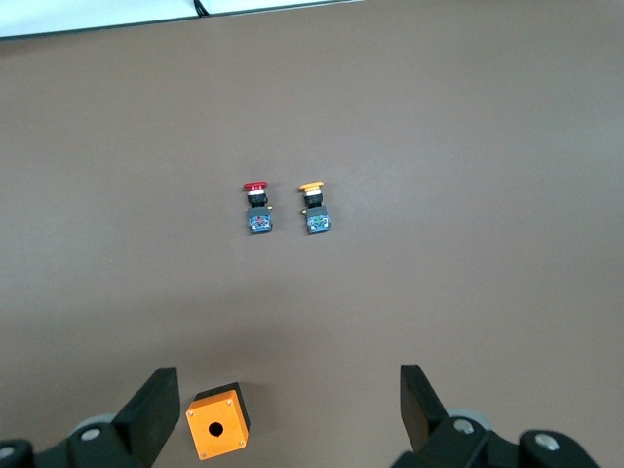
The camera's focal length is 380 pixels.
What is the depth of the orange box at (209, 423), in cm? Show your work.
True size ≈ 8.5 cm
Edge pixels: (190, 429), (246, 413)
Size in the image = sqrt((246 - 190)^2 + (429 - 413)^2) = 58 px
Distance from the camera = focal length * true size / size in the image = 380 * 8.5 / 58 = 55.7 cm
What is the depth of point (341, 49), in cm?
61.9
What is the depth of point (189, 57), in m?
0.609
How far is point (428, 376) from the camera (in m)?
0.637
